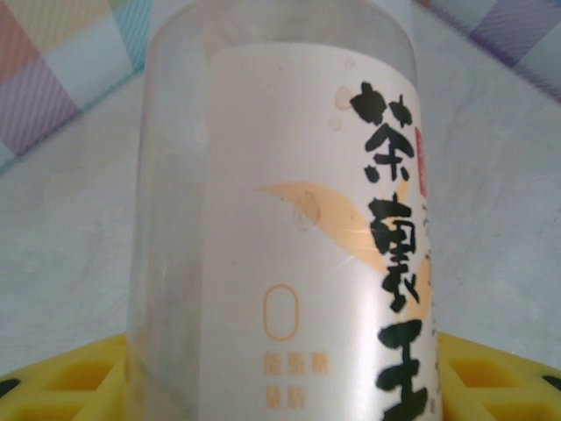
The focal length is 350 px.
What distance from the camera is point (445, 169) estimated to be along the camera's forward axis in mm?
452

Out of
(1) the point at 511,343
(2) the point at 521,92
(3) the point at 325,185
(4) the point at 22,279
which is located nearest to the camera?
(3) the point at 325,185

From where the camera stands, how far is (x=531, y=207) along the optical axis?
1.471 feet

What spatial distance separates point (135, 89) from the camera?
17.15 inches

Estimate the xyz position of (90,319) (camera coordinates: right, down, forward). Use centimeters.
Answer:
(-18.4, 10.8, 34.0)

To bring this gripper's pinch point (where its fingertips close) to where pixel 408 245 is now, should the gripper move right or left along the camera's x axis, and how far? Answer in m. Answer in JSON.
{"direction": "right", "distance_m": 0.023}

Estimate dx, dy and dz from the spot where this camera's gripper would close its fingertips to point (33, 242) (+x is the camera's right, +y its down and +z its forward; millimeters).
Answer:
(-255, -3, 265)

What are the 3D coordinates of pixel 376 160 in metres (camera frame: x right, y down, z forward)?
(0.018, -0.009, 0.061)

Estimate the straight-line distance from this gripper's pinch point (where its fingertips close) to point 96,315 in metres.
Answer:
0.32

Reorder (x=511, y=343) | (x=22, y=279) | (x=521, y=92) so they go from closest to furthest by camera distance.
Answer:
(x=22, y=279)
(x=511, y=343)
(x=521, y=92)

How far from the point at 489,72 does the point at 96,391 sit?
0.63 m

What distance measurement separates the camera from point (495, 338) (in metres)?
0.38

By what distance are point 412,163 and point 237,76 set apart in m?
0.04

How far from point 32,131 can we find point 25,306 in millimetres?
194

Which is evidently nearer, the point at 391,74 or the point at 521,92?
the point at 391,74

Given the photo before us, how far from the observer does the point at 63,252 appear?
358 mm

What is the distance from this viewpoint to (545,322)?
397 mm

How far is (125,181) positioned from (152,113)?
35.5 centimetres

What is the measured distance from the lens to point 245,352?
0.05 metres

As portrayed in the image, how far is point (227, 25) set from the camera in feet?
0.21

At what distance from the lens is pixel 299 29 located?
0.06 meters

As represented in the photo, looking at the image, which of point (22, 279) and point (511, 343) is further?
point (511, 343)

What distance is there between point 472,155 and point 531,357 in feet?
0.83

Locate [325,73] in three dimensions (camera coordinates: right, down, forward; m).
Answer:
(0.009, -0.025, 0.061)

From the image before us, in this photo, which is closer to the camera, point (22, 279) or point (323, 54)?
point (323, 54)

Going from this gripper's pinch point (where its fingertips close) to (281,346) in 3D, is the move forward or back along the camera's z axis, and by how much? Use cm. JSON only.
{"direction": "back", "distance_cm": 4.0}

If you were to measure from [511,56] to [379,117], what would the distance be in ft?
2.15
